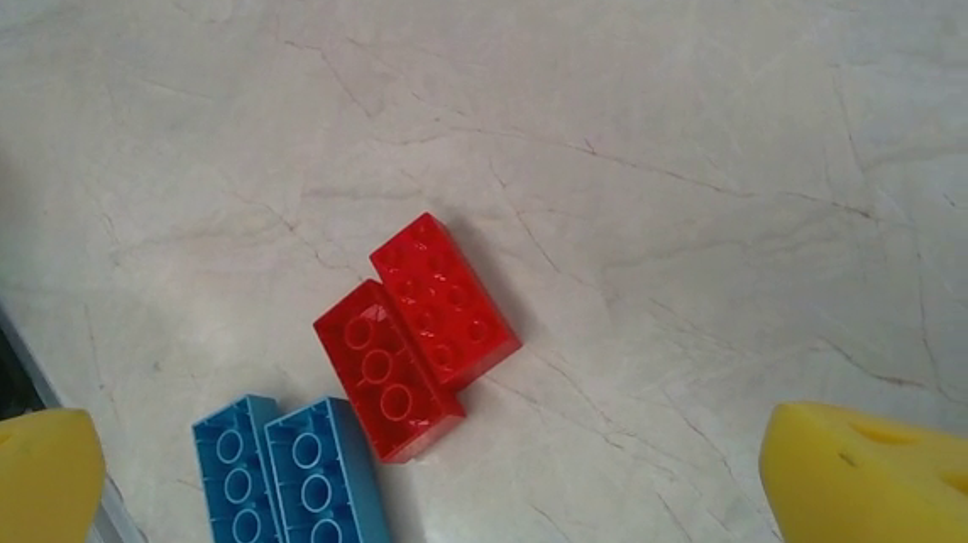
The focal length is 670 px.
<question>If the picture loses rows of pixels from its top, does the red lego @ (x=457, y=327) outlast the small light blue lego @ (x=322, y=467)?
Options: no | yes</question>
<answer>no</answer>
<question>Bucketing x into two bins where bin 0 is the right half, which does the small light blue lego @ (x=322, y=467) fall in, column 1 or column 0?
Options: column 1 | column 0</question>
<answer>column 1</answer>
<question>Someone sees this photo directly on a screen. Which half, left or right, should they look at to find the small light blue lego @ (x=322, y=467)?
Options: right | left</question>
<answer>left</answer>
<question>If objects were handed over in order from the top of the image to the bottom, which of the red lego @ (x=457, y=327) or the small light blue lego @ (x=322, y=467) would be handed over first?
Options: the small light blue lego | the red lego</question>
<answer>the red lego</answer>
